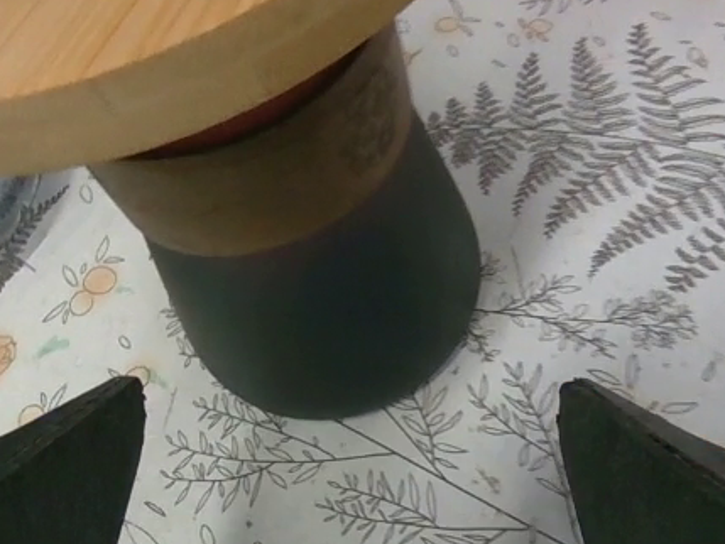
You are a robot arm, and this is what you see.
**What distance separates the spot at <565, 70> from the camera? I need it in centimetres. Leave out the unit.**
25.3

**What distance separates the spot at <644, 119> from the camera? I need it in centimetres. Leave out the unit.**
23.5

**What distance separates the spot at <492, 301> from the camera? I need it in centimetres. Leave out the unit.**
21.3

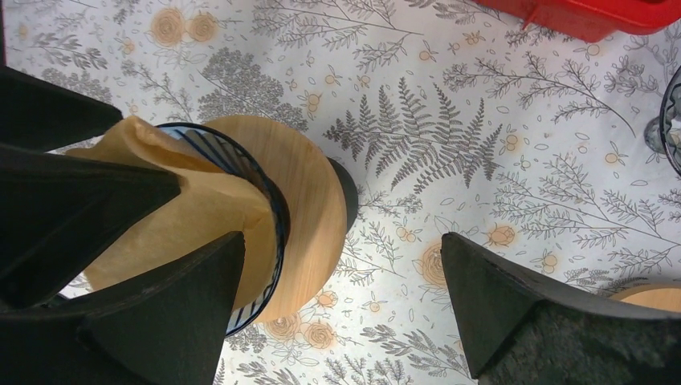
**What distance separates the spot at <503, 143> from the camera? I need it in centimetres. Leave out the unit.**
29.9

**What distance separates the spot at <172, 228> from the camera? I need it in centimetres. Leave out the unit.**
14.0

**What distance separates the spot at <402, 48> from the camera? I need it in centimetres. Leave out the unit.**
31.1

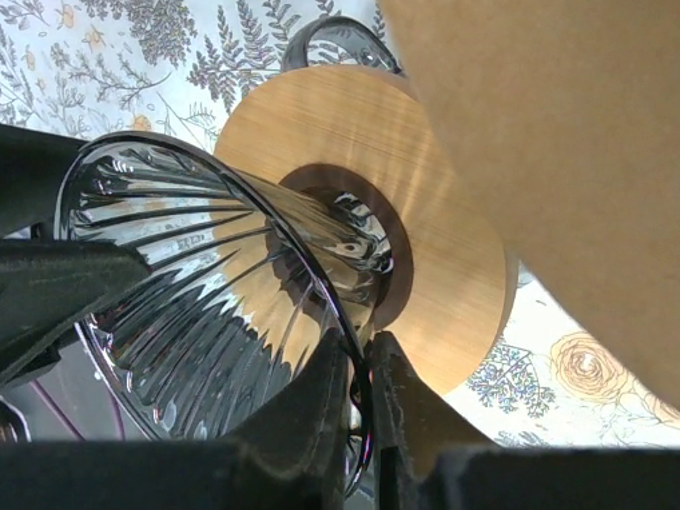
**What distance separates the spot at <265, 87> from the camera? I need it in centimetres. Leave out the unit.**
18.9

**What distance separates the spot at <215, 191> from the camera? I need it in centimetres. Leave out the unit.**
16.3

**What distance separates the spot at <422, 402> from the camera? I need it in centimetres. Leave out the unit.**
9.2

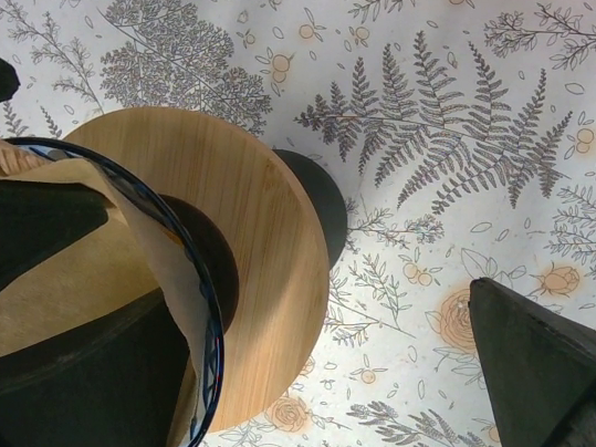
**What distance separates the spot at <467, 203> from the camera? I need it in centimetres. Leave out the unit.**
27.7

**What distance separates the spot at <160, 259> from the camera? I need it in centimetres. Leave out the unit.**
11.4

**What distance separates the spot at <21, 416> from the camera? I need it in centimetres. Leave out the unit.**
7.0

